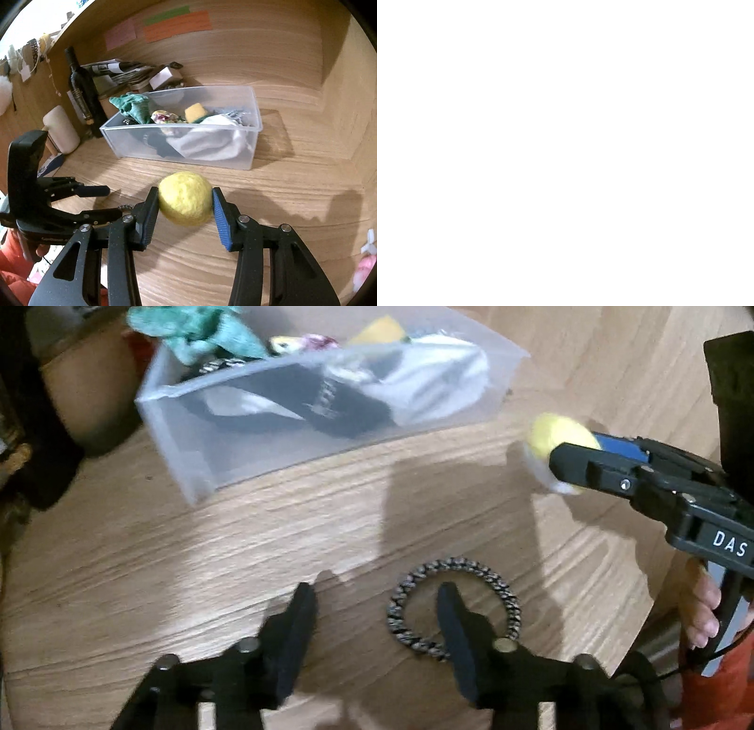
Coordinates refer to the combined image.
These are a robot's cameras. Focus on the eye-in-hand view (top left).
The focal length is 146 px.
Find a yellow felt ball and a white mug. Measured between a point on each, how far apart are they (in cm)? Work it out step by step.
Yellow felt ball: pixel (185, 197), depth ≈ 10.2 cm
White mug: pixel (61, 132), depth ≈ 31.2 cm
Offset across the image ≈ 38.3 cm
Depth offset = 31.2 - 10.2 = 21.0 cm
Distance = √(offset across the image² + depth offset²) = √(38.3² + 21.0²) = 43.7 cm
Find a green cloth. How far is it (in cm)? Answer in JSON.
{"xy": [134, 108], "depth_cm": 24.1}
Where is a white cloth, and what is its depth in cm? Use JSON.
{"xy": [212, 139], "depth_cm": 17.4}
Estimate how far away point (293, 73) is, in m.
0.263
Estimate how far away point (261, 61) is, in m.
0.286
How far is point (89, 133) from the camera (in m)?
0.430
